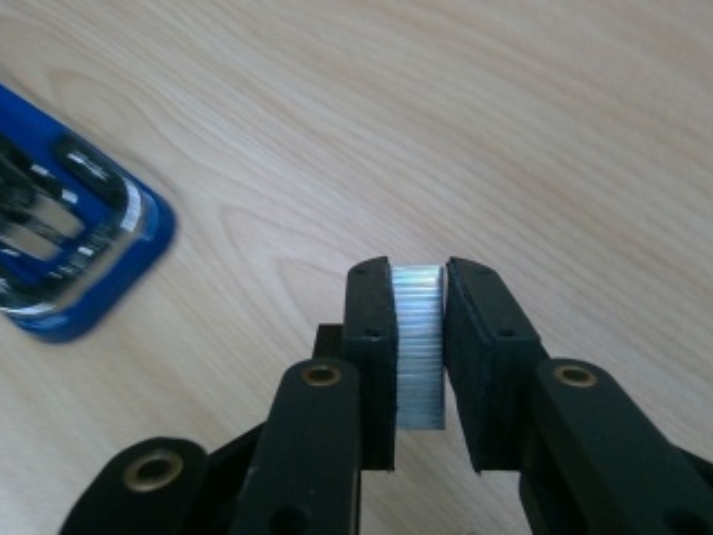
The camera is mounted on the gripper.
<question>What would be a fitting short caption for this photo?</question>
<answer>Robot gripper over a wooden surface</answer>
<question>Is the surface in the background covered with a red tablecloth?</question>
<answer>No, it's bare wood grain</answer>
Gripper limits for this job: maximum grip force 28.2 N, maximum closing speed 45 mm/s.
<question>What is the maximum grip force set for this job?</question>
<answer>28.2 N</answer>
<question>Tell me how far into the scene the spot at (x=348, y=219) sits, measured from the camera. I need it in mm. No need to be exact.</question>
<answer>Maybe 160 millimeters.</answer>
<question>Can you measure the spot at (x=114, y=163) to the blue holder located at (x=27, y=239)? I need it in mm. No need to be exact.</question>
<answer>Estimated: 41 millimeters.</answer>
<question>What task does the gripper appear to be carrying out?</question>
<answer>Picking up or placing a small metallic strip</answer>
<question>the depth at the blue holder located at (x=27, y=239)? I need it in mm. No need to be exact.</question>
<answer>It's 132 millimeters away.</answer>
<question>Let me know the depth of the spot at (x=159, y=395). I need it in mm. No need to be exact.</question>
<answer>The camera is 144 millimeters from the spot at (x=159, y=395).</answer>
